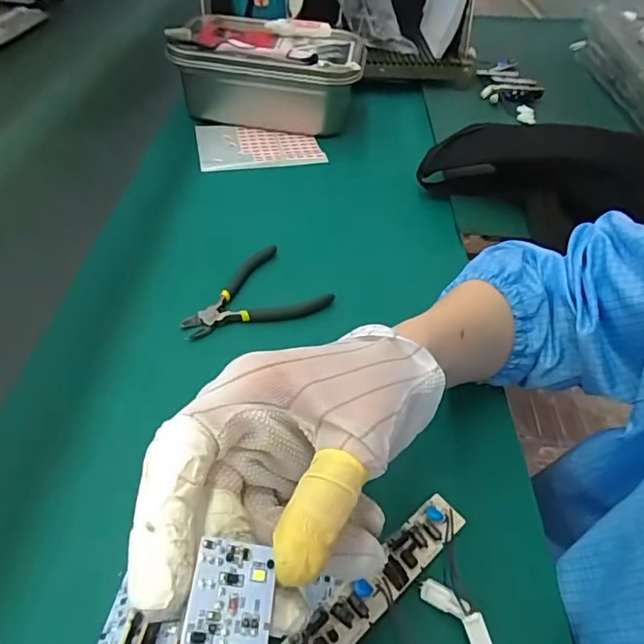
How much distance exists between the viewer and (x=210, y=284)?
1.933 ft

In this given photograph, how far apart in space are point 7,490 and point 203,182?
0.384 metres

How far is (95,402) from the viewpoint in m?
0.529

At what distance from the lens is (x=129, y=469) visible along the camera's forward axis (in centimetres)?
54.3

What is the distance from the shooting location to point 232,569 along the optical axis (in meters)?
0.144

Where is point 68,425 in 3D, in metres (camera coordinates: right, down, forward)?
(-0.261, 0.106, 0.520)

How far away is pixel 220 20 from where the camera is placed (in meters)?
0.700

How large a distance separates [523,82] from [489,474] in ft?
2.304

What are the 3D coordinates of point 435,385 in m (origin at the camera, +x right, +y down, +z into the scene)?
(0.049, 0.027, 0.215)

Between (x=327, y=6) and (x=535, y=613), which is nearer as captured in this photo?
(x=535, y=613)

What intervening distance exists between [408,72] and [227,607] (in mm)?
811

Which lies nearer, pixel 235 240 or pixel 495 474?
pixel 495 474

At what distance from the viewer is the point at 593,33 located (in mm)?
860

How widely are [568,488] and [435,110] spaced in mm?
594

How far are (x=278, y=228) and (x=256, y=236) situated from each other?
2.9 centimetres

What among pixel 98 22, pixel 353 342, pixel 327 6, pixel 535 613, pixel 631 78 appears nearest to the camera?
pixel 353 342

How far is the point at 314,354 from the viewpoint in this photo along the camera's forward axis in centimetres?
19.6

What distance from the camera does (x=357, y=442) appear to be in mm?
171

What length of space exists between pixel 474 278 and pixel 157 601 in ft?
0.965

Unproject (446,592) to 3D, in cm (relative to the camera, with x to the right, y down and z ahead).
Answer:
(6.8, 14.7, 27.2)

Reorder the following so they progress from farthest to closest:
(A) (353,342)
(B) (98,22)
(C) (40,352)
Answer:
(B) (98,22) → (C) (40,352) → (A) (353,342)

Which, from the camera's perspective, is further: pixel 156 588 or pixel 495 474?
pixel 495 474

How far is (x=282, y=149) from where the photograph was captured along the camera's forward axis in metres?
0.647
